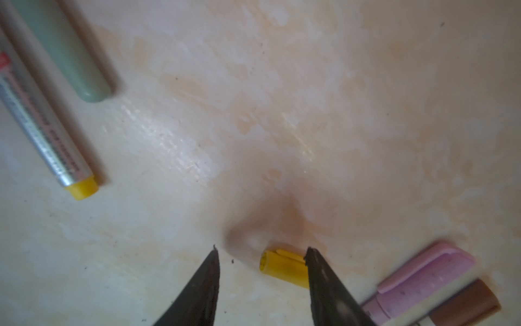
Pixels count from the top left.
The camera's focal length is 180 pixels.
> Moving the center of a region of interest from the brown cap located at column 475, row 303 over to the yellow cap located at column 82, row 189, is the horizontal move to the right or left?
left
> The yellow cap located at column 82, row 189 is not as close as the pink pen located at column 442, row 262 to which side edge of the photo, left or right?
right
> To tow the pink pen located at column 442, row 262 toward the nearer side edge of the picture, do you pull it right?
yes
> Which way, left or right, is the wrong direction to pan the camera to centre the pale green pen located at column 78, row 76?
right
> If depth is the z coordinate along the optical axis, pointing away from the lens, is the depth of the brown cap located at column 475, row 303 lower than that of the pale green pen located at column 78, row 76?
no
